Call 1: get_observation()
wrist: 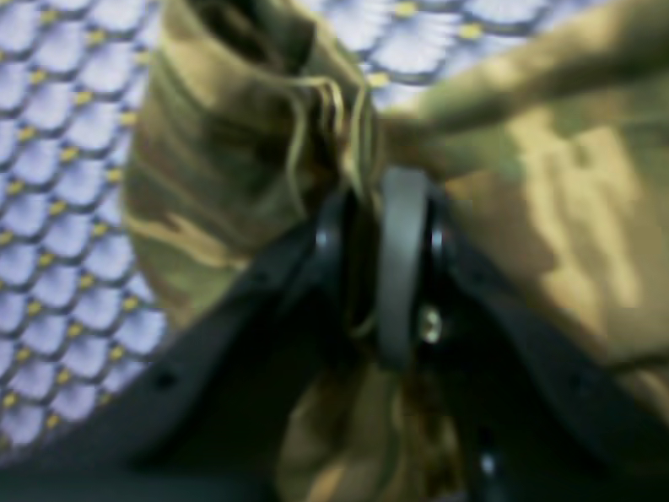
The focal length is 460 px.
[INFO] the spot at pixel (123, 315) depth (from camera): 9.2 in
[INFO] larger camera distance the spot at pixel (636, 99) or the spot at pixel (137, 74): The spot at pixel (137, 74)
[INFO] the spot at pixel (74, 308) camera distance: 9.5 in
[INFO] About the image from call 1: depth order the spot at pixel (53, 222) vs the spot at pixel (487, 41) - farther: The spot at pixel (53, 222)
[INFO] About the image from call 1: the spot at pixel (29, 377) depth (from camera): 10.2 in
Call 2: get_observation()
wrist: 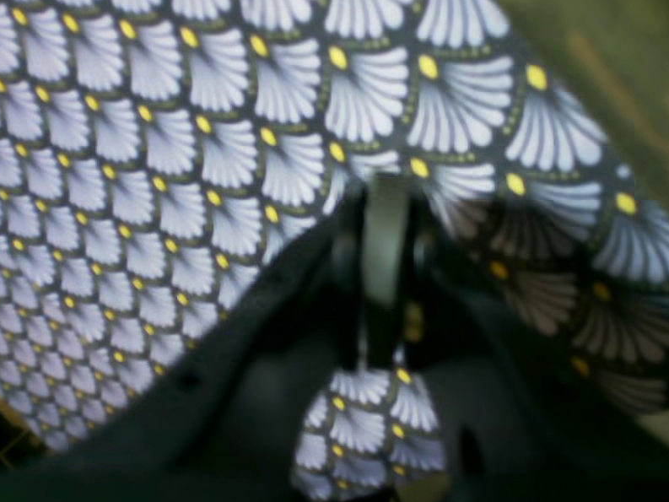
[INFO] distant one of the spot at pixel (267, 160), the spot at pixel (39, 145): The spot at pixel (39, 145)
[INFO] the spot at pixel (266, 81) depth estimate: 5.5 in
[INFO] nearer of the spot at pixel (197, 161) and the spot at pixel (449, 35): The spot at pixel (449, 35)
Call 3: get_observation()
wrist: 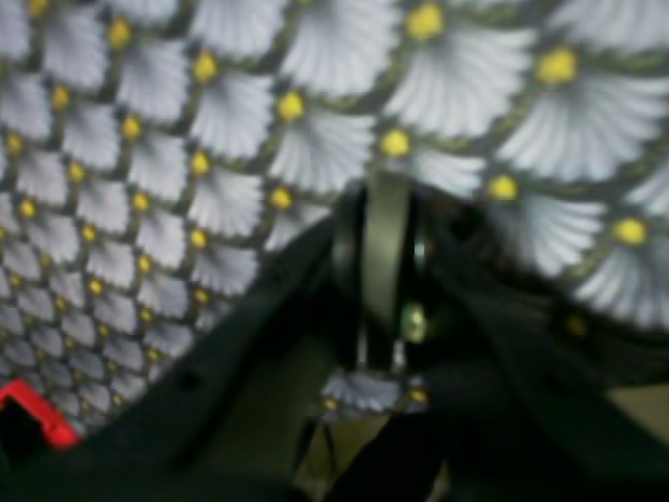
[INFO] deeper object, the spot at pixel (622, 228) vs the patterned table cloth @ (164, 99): The patterned table cloth @ (164, 99)
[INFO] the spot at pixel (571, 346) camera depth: 4.3 in
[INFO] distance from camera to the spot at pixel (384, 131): 4.1 in
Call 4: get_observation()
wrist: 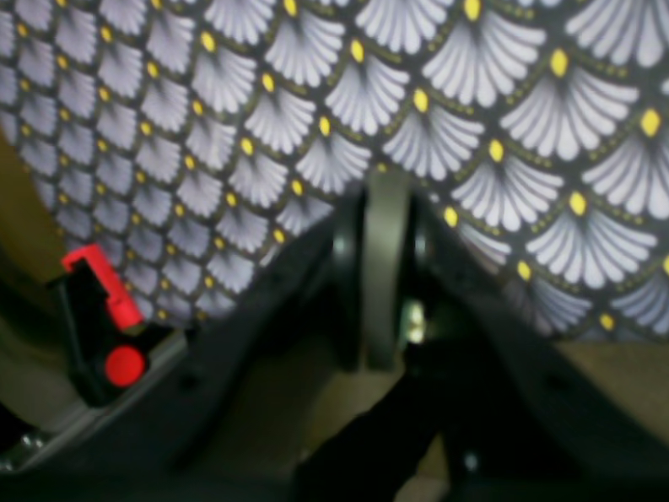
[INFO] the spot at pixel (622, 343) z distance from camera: 5.1 in
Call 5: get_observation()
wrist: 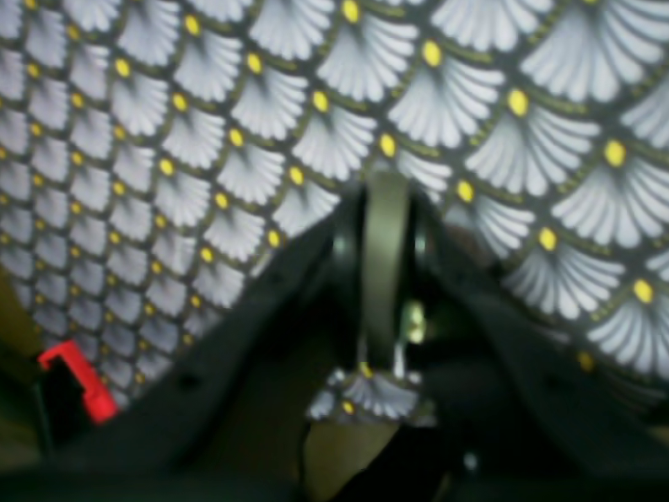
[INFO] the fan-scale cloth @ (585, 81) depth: 4.0 in
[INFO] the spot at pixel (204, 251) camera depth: 7.8 in
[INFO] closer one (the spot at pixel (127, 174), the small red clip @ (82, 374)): The spot at pixel (127, 174)
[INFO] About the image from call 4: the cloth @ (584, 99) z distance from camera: 4.3 in
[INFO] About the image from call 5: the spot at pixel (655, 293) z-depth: 4.4 in
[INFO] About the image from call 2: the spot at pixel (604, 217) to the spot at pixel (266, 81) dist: 4.0 in
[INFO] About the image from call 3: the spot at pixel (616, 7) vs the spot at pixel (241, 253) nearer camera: The spot at pixel (616, 7)
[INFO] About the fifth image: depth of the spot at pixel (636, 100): 3.9 in
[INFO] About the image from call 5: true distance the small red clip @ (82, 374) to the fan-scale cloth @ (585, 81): 12.0 in
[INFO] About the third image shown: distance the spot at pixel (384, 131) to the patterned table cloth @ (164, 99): 2.5 in
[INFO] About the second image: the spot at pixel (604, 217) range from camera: 4.3 in
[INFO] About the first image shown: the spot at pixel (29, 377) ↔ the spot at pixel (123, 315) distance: 3.0 in
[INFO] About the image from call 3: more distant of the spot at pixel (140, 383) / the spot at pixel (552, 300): The spot at pixel (140, 383)
